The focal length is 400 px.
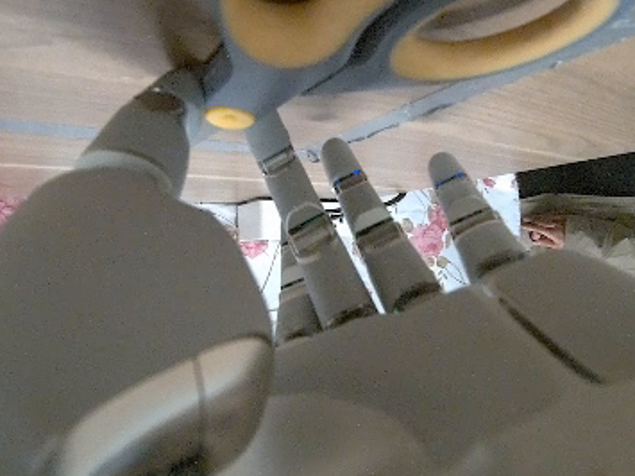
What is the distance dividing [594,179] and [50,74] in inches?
52.16

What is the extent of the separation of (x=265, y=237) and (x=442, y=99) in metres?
0.332

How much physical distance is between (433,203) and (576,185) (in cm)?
74.7

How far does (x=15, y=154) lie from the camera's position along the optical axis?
225 mm

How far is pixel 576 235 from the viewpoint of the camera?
1.095 meters

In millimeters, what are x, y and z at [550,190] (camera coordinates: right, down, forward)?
(674, -131, 1198)

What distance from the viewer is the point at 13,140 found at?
0.644ft

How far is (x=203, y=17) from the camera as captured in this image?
0.099 metres

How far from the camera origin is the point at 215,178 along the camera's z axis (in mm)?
327

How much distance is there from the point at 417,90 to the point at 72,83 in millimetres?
129

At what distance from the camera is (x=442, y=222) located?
0.659 meters

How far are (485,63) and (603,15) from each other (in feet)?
0.092

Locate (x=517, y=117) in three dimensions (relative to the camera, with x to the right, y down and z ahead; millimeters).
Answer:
(98, -55, 199)

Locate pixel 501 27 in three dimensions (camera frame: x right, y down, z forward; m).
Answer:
(0.051, -0.054, 0.111)

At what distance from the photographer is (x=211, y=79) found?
0.370ft

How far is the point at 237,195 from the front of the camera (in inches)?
17.61

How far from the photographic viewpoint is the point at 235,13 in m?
0.082

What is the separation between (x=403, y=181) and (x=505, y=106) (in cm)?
20.9
